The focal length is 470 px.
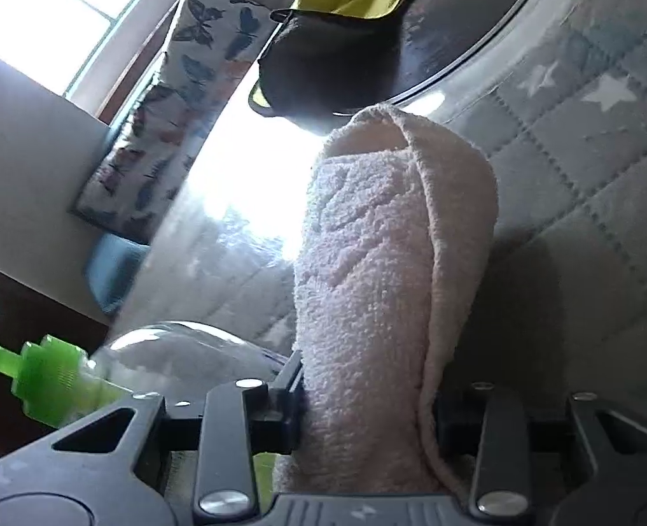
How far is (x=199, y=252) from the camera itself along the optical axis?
43.3 cm

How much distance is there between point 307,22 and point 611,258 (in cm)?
32.9

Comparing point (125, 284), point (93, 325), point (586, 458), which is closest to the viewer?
point (586, 458)

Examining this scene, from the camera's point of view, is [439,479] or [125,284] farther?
[125,284]

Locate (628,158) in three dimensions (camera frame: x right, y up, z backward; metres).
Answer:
(0.116, 0.039, -0.151)

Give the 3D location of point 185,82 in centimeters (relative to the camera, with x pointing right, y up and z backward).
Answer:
(-56.0, 71.0, -174.1)

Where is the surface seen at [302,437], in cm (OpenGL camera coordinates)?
(-0.5, -3.8, -9.9)

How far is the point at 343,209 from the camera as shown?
5.14 inches

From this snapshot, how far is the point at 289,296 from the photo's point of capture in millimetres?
282

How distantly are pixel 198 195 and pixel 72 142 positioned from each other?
5.239ft

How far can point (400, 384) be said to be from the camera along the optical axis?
0.322 ft

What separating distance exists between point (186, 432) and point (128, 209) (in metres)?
1.715

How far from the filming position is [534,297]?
0.527 feet

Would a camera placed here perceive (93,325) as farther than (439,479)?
Yes

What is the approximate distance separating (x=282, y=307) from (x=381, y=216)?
0.169 m

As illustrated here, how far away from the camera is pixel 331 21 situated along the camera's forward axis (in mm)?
367

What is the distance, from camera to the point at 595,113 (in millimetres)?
171

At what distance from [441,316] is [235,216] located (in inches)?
12.47

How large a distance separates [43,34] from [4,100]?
959 millimetres

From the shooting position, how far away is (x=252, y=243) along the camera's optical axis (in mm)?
353

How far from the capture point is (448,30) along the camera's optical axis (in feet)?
0.964

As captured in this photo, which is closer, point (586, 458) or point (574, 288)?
point (586, 458)

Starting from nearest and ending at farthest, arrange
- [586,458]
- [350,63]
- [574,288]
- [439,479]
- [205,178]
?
[586,458], [439,479], [574,288], [350,63], [205,178]
